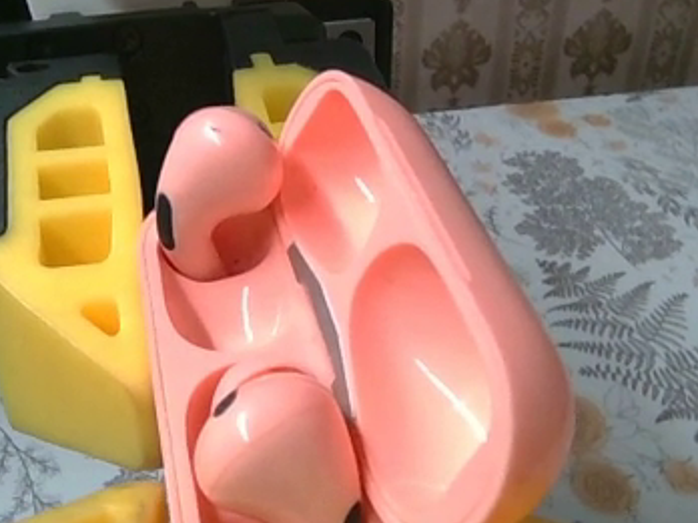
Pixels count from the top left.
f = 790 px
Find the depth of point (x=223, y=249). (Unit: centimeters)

Measured from the camera, point (x=223, y=249) is 10.2 cm away.

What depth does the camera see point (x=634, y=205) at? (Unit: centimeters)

The estimated depth of point (x=634, y=205) from the camera is 58.6 cm.

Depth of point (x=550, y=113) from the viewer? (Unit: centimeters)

Seen from the camera, point (x=550, y=113) lies at a depth of 70.2 cm.

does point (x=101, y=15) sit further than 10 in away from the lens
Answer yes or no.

No

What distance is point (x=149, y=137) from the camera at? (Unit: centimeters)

The camera is separated from point (x=149, y=137) by 15.8 cm.

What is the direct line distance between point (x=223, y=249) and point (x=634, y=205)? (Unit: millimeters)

The estimated distance from point (x=634, y=205) to point (x=223, y=249) is 532 mm.

